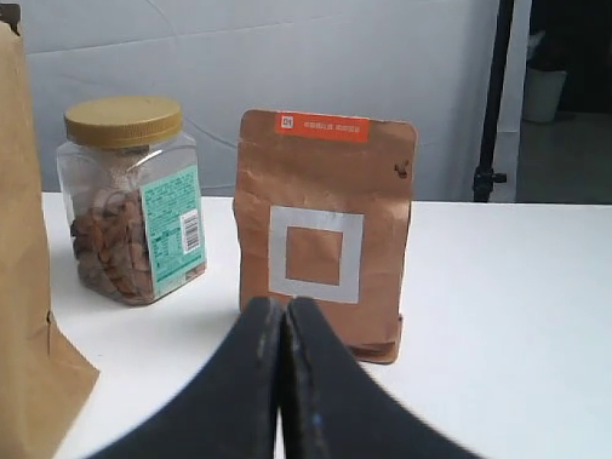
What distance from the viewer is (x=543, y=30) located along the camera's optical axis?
11.549 feet

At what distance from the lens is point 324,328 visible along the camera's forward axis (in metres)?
0.101

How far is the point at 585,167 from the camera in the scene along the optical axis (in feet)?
9.971

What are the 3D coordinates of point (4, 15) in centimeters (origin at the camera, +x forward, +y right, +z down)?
(35.3, -18.4, -13.1)

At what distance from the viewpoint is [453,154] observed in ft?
3.196

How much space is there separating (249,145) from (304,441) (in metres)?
0.376

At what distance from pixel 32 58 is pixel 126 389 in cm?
73.0

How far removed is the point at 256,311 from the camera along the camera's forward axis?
108 millimetres

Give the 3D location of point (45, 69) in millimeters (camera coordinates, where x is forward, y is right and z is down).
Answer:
(963, -431, -265)

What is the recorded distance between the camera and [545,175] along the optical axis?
2.962m

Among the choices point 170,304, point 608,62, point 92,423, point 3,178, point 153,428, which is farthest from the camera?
point 608,62

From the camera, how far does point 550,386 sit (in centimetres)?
44.3

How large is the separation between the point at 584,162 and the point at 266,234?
302.2cm

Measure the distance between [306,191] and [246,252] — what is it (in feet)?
0.223

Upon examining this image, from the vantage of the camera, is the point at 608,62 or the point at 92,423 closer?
the point at 92,423

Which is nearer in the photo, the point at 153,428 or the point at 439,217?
the point at 153,428

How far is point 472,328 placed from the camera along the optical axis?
0.503 meters

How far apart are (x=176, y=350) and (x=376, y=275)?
0.170 metres

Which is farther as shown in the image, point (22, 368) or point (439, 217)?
point (439, 217)

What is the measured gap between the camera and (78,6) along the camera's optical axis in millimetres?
918

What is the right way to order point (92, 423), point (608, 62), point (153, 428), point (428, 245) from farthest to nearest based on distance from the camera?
point (608, 62) > point (428, 245) > point (92, 423) > point (153, 428)

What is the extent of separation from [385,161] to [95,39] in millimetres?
702

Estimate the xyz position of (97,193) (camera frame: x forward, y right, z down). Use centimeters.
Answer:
(49.7, -17.6, -3.1)
